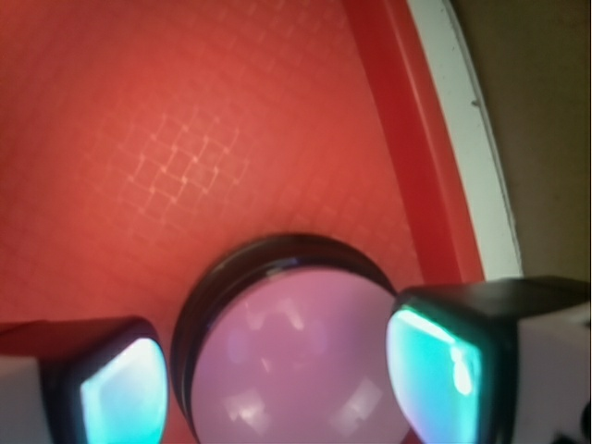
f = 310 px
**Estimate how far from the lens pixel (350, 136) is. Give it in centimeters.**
The camera is 13.7 centimeters from pixel (350, 136).

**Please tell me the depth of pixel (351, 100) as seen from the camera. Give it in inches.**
About 5.4 inches from the camera.

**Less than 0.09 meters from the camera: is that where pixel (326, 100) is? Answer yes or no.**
No

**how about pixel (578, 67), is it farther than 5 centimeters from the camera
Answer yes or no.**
Yes

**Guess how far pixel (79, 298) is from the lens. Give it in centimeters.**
It's roughly 11.8 centimeters from the lens.

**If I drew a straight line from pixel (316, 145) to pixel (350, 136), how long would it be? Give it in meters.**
Around 0.016 meters.

